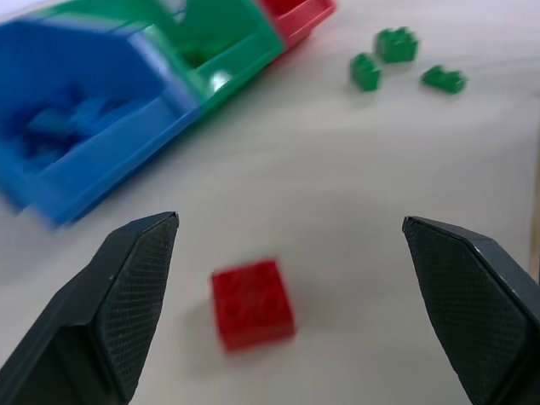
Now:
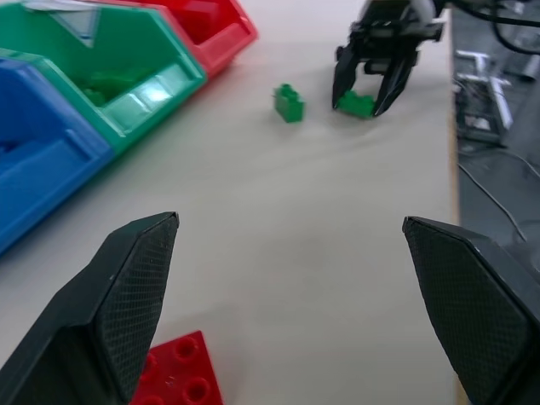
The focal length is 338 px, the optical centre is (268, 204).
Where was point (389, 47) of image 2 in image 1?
moved
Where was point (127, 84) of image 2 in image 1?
[212, 54]
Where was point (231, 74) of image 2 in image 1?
[310, 44]
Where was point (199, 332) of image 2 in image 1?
[273, 261]
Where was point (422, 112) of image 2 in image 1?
[512, 83]
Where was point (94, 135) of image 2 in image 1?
[185, 95]
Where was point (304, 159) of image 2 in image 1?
[377, 126]
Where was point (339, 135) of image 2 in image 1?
[415, 105]
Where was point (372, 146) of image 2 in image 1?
[450, 116]
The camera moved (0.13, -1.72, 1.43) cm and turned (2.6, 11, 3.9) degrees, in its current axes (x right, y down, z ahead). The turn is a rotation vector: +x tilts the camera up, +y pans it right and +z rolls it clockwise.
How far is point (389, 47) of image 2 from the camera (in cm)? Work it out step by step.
In image 1: it moved, so can't triangulate
Depth ≈ 30.8 cm
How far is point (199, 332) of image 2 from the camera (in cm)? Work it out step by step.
In image 1: (273, 261)
Lens distortion: small
Without the rotation = (273, 261) rotated by (-2.6, -11, -3.9) degrees = (212, 280)
Parallax in y = 280 − 332 = -52 px
Pixels from centre = 280 − 204 = 76 px
Depth = (focal length × move down − pixels from centre × move ahead) / parallax = (338 × (-1.72) − 76 × 1.43) / (-52) = (-581.36 − 108.68) / (-52) = -690.04 / (-52) = 13.3 cm
